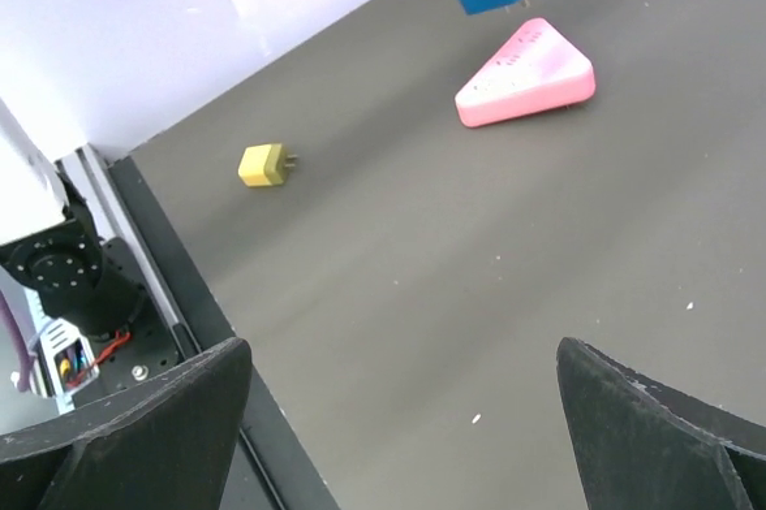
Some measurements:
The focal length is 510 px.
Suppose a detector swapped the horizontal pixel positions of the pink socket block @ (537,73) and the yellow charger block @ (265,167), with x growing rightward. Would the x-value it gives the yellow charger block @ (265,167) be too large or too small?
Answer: Too large
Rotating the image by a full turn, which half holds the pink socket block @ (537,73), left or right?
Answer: Right
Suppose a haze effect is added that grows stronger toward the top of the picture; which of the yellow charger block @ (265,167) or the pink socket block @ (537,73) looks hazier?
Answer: The pink socket block
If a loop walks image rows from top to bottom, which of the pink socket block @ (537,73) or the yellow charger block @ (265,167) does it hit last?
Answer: The yellow charger block
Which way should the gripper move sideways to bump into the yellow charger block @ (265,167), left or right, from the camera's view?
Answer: Left
